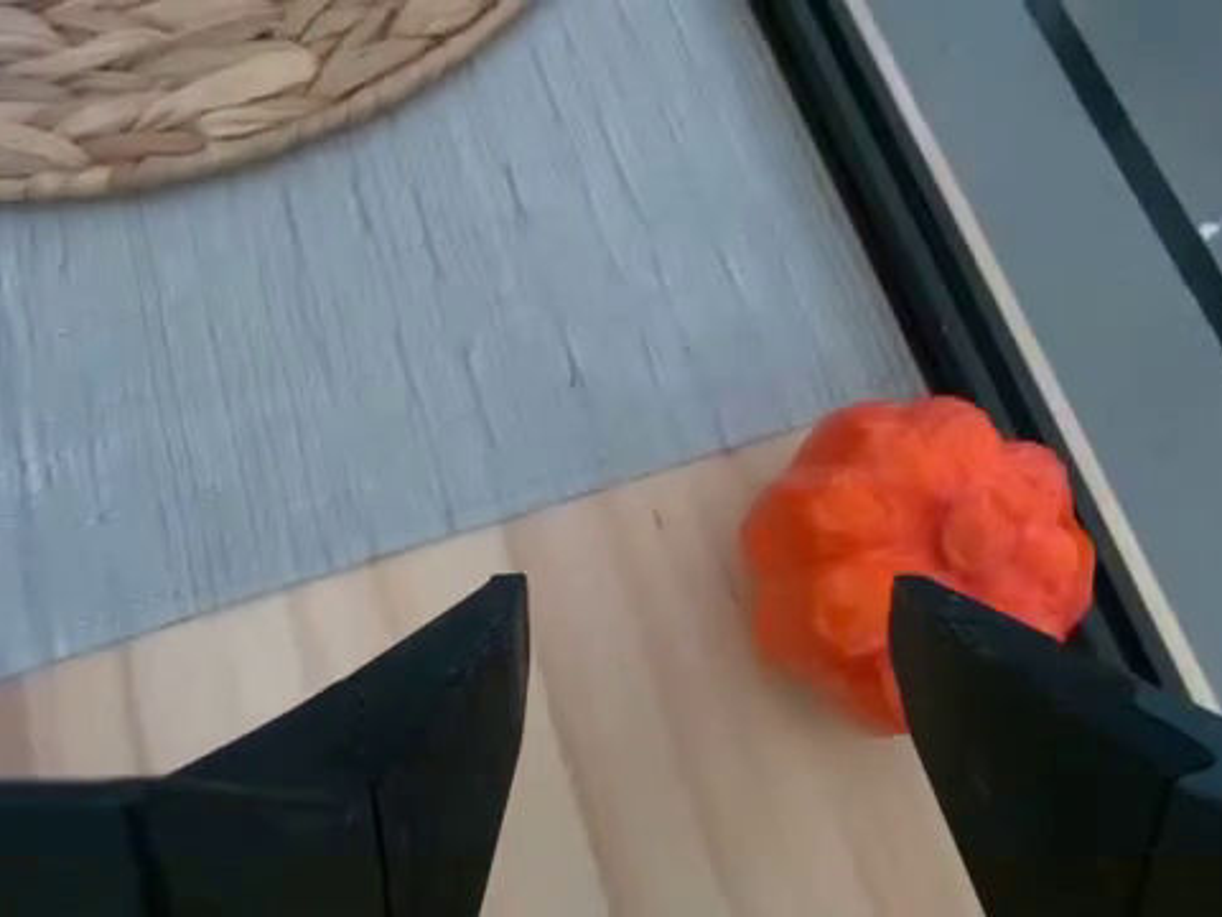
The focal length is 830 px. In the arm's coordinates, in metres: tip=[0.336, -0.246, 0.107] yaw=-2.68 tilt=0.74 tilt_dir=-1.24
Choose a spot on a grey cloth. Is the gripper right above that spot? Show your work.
Grey cloth: pixel (222, 383)
Spot straight below the gripper: (639, 691)
Gap right in the picture ≈ -0.112 m
Gap up in the picture ≈ 0.077 m
Picture right, in the arm's axes = (cos(yaw), sin(yaw)) = (cos(-2.68), sin(-2.68)) = (-0.895, -0.445)
Picture up, in the arm's axes = (-sin(yaw), cos(yaw)) = (0.445, -0.895)
Move = gap right × picture right + gap up × picture up = -0.112 × (-0.895, -0.445) + 0.077 × (0.445, -0.895) = (0.135, -0.019) m
New position = tip + move = (0.336, -0.246) + (0.135, -0.019) = (0.471, -0.265) m
Length of the move = √(0.135² + (-0.019)²) = 0.136 m
Lined up (within 0.02 m)? 0.136 ≥ 0.02, so no
